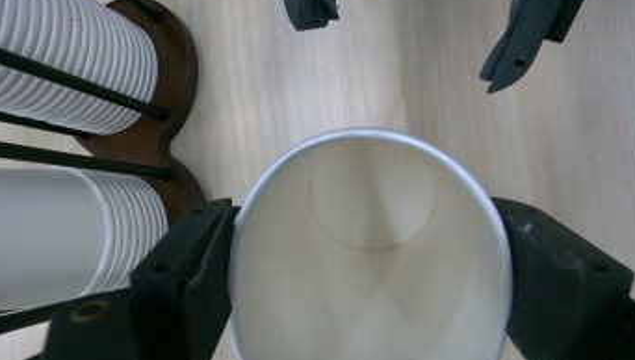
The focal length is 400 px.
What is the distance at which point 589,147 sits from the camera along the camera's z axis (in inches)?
7.22

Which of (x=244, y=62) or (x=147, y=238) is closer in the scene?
(x=147, y=238)

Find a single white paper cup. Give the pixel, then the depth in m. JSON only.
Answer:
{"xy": [366, 279], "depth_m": 0.148}

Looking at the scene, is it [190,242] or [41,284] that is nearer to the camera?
[190,242]

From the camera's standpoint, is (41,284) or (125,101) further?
(125,101)

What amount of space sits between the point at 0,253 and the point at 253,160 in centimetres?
12.6

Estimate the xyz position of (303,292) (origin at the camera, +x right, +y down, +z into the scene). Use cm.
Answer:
(-0.4, 3.4, 12.2)

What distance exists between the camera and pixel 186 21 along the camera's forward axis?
266mm

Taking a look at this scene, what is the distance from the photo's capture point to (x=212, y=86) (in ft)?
0.83

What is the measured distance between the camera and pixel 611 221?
6.97 inches

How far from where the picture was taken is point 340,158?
156 mm

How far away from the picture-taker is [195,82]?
10.07 inches

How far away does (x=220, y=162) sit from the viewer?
0.25 meters

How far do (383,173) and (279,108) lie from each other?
0.10m

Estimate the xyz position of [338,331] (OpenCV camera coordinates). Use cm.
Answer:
(0.6, 4.4, 11.4)

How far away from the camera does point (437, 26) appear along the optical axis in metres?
0.21

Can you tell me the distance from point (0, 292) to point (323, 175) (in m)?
0.14

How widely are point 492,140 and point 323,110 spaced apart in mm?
91
